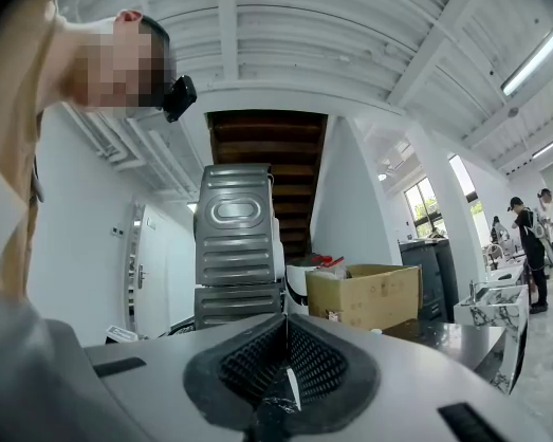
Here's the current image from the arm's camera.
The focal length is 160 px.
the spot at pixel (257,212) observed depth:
103 cm
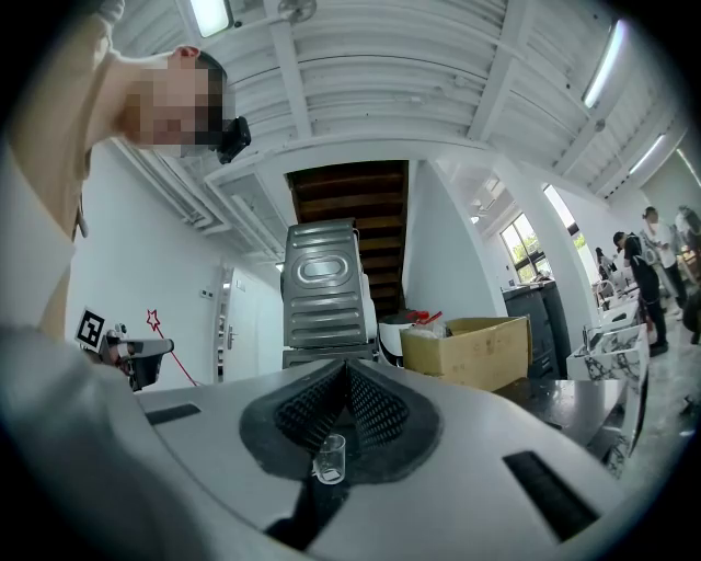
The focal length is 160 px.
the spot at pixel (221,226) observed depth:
176 cm
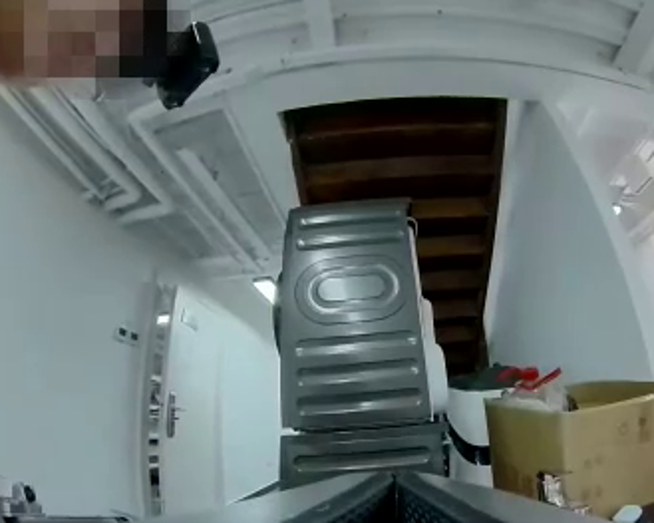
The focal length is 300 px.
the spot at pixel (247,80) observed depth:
145 cm
